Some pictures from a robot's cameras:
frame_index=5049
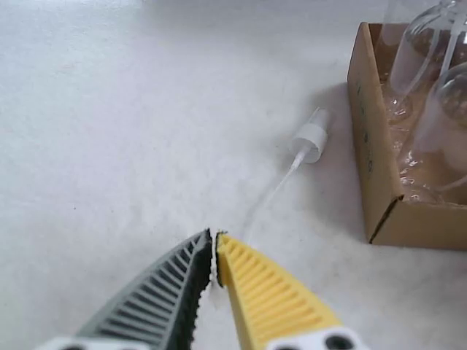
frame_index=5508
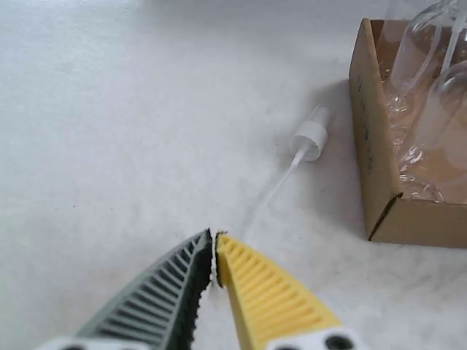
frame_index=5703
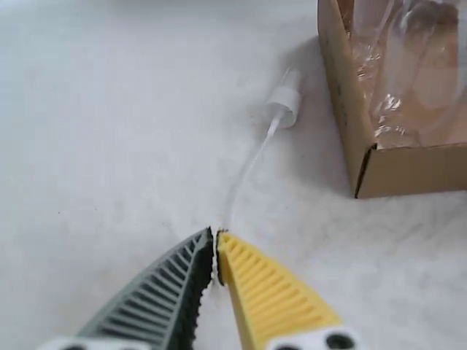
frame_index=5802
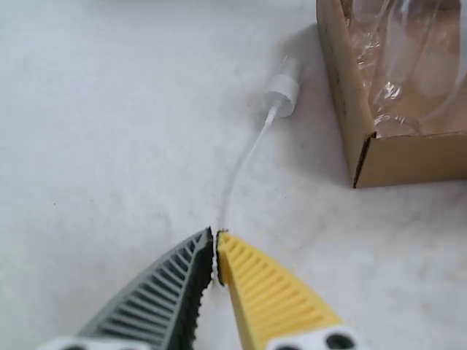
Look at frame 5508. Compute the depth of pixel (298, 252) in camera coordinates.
It's 7.6 inches away.
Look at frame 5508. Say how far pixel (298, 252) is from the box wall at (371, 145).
I'd say 3.0 inches.
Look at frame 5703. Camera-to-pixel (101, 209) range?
The camera is 8.6 inches from pixel (101, 209).
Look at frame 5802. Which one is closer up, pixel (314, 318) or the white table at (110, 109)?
That's pixel (314, 318).
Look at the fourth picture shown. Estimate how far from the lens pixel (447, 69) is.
It's 8.1 inches away.
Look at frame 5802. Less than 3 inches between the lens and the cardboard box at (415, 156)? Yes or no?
No.
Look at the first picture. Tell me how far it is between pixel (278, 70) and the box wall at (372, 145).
Approximately 5.0 inches.
